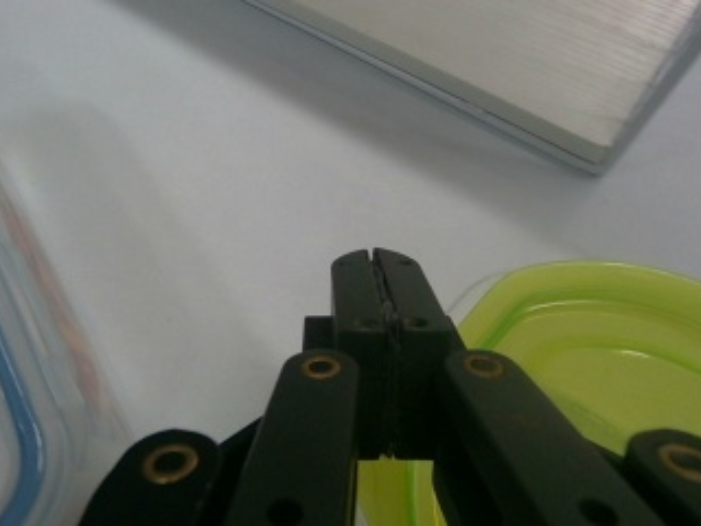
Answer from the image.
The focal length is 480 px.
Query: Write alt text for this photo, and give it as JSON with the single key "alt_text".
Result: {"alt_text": "A black robotic gripper above a white surface, with a lime green plastic item, a clear container with a blue rim, and the corner of a pale, flat-topped object around it."}
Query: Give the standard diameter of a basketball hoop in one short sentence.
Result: A standard basketball hoop is 18 inches (about 46 cm) in diameter.
Query: Determine the distance from point (669, 255) to the yellow-green translucent lid at (634, 362). (Unit: millimeters) Answer in a sentence.
Result: The yellow-green translucent lid at (634, 362) lies at a distance from point (669, 255) of about 52 millimeters.
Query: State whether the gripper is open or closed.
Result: Closed
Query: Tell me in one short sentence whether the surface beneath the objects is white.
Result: Yes, the surface is white.
